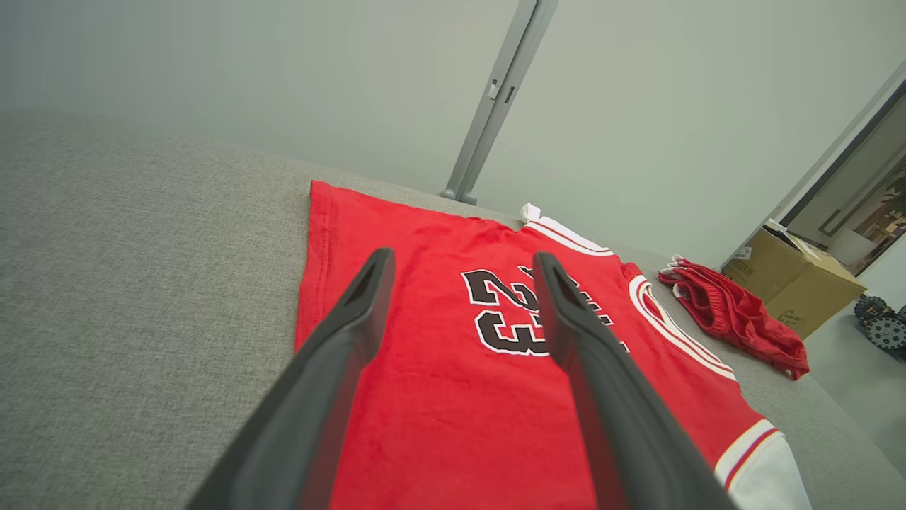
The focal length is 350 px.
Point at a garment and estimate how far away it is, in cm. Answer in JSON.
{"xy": [727, 310], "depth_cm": 40.8}
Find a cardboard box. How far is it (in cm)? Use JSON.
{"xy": [803, 285], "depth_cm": 97.2}
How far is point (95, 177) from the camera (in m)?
0.255
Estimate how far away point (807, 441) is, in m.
0.331
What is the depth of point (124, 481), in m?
0.134
